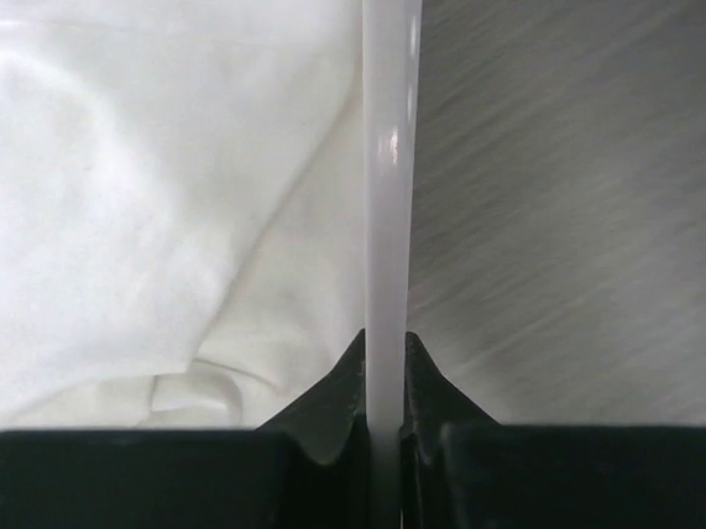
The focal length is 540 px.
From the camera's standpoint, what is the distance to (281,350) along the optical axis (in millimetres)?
265

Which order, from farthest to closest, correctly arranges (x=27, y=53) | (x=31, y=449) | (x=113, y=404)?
(x=113, y=404)
(x=27, y=53)
(x=31, y=449)

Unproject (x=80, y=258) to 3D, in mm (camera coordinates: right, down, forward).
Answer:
(-119, -2, 245)

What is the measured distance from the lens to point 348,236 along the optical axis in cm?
25.6

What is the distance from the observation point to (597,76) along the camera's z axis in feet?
0.84

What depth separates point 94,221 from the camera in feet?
0.79

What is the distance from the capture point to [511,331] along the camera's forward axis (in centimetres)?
28.3

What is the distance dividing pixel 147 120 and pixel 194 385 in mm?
123

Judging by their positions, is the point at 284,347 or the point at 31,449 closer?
the point at 31,449

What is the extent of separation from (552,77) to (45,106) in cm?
23.2

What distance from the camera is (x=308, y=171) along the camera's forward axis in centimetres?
24.7

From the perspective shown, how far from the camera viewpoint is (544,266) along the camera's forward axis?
27.5 centimetres

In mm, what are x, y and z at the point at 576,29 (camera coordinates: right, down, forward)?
(110, -116, 256)

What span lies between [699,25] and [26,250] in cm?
32.9

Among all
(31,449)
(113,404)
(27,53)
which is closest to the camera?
(31,449)

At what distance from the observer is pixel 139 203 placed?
23.8 centimetres

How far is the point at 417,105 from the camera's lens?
0.28 meters

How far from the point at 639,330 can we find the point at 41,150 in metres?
0.30

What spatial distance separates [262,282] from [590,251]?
0.17 m

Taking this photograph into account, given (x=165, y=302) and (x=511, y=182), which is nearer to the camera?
(x=165, y=302)

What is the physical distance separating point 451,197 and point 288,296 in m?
0.10

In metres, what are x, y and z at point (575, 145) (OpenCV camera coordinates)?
(0.113, -0.060, 0.263)

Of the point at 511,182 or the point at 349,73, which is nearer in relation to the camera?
the point at 349,73
